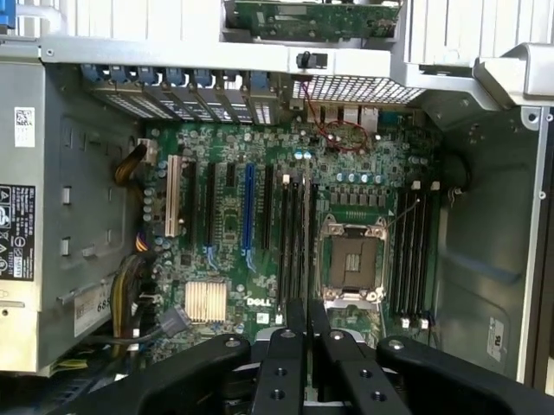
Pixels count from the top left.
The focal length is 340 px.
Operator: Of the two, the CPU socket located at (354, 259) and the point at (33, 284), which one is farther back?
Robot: Probably the CPU socket located at (354, 259).
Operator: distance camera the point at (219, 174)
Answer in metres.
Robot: The depth is 0.369 metres.
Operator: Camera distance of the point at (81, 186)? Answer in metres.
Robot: I'd estimate 0.270 metres.
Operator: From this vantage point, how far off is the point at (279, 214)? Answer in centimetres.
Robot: About 37.0 centimetres from the camera.
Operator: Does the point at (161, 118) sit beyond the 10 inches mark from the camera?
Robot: Yes
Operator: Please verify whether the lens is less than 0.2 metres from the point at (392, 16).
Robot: No
